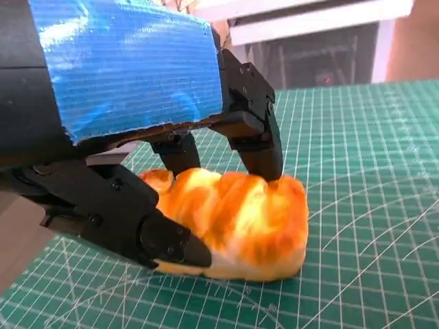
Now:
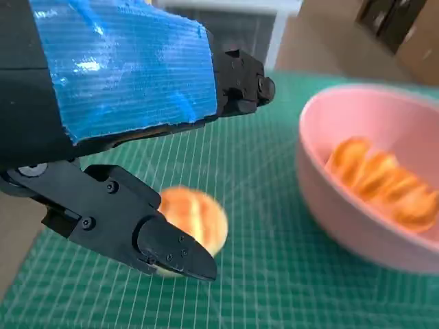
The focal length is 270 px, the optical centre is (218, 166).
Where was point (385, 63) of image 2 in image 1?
out of view
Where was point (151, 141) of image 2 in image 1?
hidden
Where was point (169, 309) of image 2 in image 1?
out of view
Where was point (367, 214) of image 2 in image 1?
out of view
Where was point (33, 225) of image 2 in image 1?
out of view
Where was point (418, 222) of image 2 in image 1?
out of view
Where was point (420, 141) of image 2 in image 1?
out of view
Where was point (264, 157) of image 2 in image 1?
[353, 258]
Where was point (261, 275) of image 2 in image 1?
out of view
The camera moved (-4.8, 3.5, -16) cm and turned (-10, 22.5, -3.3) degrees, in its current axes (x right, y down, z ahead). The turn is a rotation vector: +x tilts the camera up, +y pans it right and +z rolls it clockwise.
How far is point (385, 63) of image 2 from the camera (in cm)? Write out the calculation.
Match in image 1: out of view, so can't triangulate
Depth by eye ≈ 203.1 cm
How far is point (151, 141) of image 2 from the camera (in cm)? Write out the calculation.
Match in image 1: hidden, so can't triangulate
Depth by eye ≈ 32.9 cm
